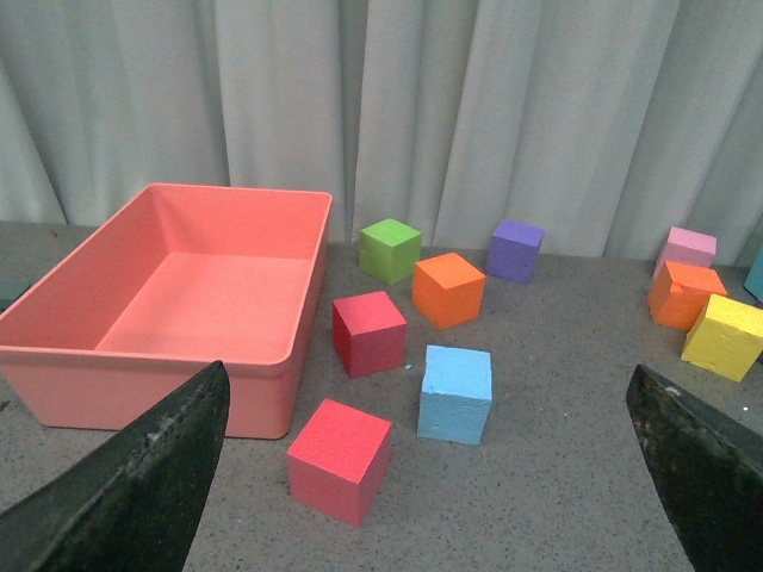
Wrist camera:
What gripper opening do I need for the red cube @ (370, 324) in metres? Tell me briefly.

Somewhere near 0.079 m.

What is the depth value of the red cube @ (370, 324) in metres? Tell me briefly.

0.471 m or so.

